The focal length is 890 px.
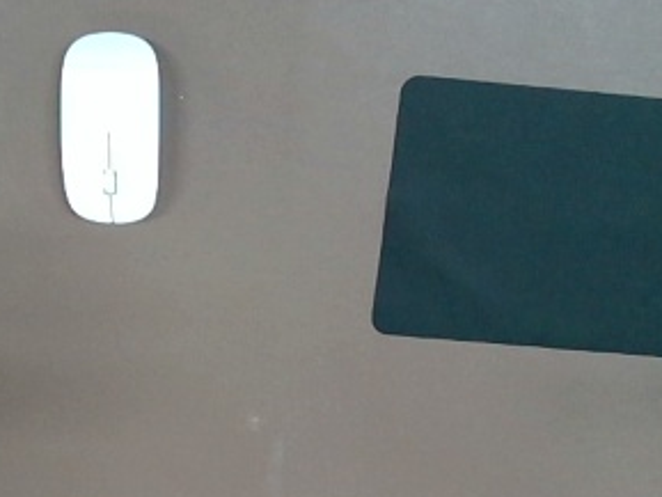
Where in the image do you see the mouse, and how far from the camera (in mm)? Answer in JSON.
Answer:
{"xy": [111, 129], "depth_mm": 521}

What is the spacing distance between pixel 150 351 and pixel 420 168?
0.21 m

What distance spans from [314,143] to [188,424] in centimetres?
20.1

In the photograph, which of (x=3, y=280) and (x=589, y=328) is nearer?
(x=3, y=280)

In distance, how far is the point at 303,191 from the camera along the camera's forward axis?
0.56m

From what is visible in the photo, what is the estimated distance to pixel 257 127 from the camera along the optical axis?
21.48 inches

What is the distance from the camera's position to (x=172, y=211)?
0.55 m

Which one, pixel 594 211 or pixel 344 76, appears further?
pixel 594 211

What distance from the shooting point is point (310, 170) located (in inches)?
21.87

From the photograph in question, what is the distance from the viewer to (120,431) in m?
0.57

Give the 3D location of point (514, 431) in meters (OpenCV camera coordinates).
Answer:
(0.121, 0.123, 0.609)

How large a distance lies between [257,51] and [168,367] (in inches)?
8.15

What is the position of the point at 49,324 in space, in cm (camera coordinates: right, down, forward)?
(-18.2, 4.9, 55.3)

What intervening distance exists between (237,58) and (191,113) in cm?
4.3

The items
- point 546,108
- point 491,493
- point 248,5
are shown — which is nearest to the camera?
point 248,5

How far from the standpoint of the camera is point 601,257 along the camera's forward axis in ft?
1.94

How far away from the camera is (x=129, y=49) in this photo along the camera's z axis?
515 millimetres

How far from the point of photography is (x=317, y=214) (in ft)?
1.84
